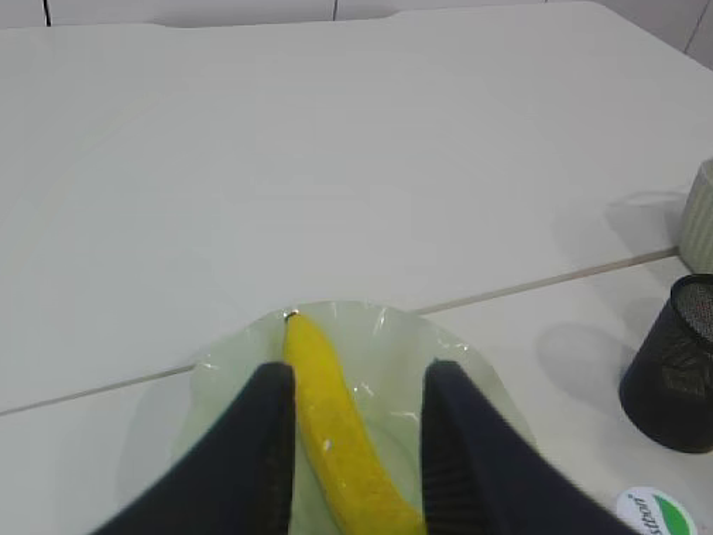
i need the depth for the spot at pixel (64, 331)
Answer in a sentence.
I'd estimate 0.527 m.
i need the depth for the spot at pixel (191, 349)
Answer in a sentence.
I'd estimate 0.529 m.
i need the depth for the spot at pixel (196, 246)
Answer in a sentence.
I'd estimate 0.617 m.
